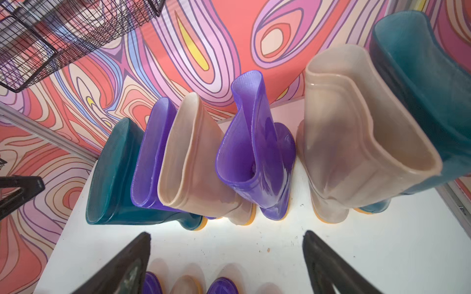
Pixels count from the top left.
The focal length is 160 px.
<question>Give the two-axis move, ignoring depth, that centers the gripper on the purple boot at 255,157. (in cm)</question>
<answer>right: 2.7 / up: 0.8</answer>
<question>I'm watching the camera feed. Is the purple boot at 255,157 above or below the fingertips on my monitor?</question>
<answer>above</answer>
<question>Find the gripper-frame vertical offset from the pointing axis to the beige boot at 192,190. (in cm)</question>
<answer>down: 4.4</answer>
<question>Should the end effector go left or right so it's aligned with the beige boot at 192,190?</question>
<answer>left</answer>
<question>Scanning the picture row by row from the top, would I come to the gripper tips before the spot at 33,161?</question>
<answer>no</answer>
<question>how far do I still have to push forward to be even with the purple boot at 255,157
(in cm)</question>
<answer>7.7</answer>
